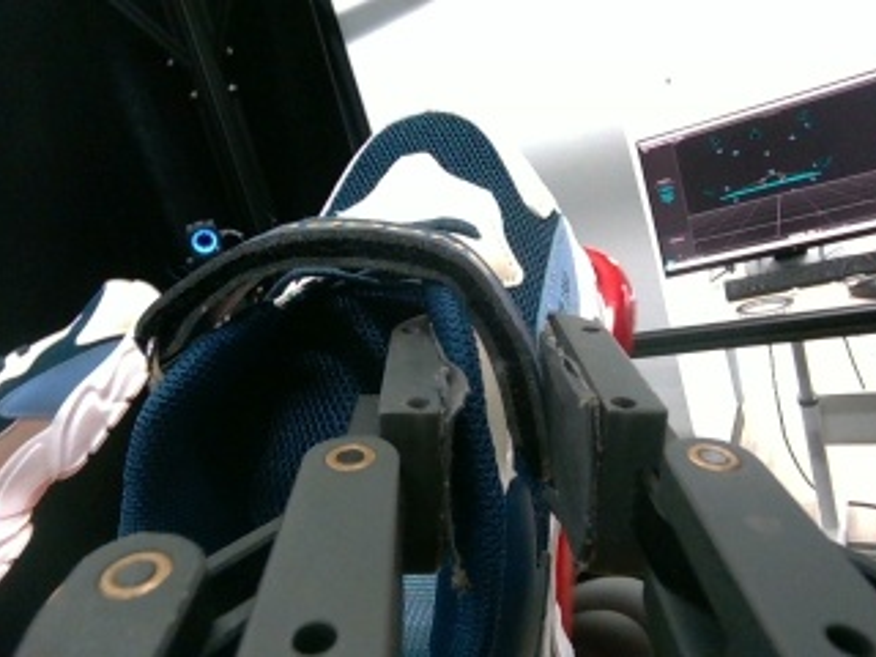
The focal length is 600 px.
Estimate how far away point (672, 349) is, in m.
1.035
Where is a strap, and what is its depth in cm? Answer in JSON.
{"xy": [327, 242], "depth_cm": 9.4}
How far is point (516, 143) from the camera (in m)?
1.618
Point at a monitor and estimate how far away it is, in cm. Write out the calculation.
Location: (797, 173)
Opposite edges: (775, 103), (811, 246)
Apparent span = √((811 - 775)² + (246 - 103)²) = 147 px
Actual span ≈ 35.3 cm
Depth = focal length × actual span / apparent span = 600 × 35.3 / 147 = 144.1 cm
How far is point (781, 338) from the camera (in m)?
0.942
